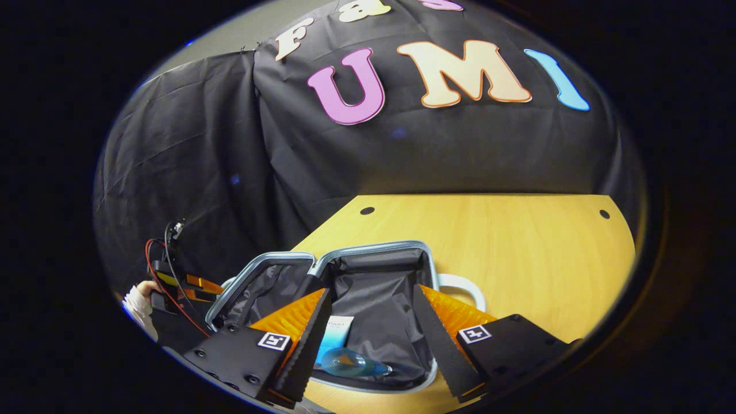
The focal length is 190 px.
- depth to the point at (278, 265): 0.398 m
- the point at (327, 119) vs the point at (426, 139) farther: the point at (327, 119)
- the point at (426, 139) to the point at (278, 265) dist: 0.608 m
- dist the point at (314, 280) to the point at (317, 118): 0.716 m
